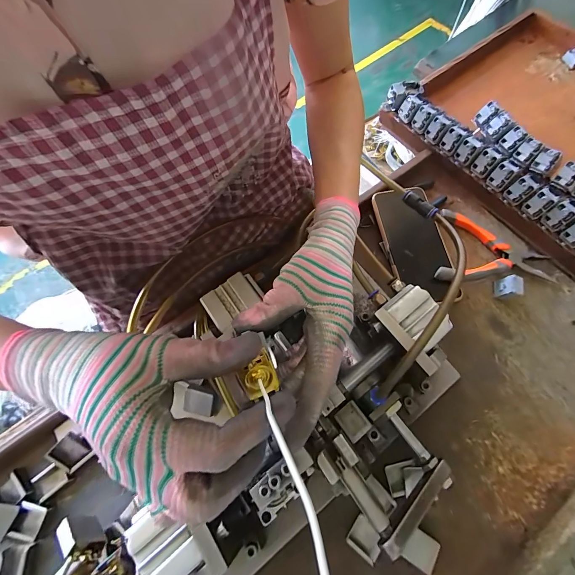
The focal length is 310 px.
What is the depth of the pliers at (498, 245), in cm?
38.8
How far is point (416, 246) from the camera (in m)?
0.389
